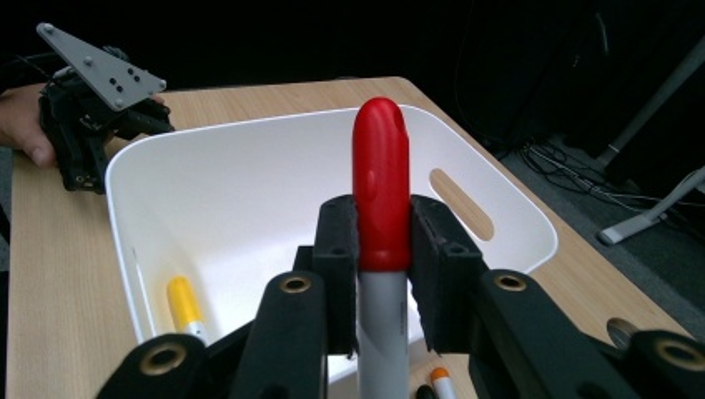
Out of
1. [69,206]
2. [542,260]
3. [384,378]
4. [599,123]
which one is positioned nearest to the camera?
[384,378]

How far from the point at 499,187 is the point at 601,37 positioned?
5.377 ft

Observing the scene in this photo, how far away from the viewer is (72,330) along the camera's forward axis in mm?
271

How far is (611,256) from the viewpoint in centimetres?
153.1

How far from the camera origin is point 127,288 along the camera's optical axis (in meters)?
0.157

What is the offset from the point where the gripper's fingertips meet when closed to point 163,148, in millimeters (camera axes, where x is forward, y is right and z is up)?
(117, -128, 39)

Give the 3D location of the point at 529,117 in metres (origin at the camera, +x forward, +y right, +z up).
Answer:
(1.669, 0.824, 0.382)

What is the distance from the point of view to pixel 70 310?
280 mm

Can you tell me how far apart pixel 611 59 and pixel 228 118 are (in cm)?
194.8

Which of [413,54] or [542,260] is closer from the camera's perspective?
[542,260]

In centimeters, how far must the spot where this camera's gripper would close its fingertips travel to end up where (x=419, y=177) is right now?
24.2

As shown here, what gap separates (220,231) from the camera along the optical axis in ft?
1.023

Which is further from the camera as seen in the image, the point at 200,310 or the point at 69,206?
the point at 69,206

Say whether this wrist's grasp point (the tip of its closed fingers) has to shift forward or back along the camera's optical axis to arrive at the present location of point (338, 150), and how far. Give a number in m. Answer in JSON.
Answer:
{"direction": "forward", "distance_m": 0.209}

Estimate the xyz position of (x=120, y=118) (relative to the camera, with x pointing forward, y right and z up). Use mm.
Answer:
(337, -217, 76)

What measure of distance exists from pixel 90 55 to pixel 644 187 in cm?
236.0

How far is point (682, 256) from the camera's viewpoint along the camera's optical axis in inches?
64.74

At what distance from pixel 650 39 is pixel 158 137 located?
223.1 centimetres

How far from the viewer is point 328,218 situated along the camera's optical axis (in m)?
0.087

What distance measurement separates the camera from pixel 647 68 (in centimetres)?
176.1

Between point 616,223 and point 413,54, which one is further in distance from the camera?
point 616,223

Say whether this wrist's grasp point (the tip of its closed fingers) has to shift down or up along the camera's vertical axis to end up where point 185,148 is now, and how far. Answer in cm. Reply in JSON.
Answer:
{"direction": "up", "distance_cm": 4.0}

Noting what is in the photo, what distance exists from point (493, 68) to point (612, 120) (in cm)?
93.0

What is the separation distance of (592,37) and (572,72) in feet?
0.552

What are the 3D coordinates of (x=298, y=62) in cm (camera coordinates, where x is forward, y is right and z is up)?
(144.7, -21.4, 55.0)

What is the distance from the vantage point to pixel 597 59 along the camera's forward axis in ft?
5.337

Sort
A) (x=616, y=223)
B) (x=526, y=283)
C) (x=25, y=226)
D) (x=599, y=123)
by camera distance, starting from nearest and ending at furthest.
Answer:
1. (x=526, y=283)
2. (x=25, y=226)
3. (x=616, y=223)
4. (x=599, y=123)
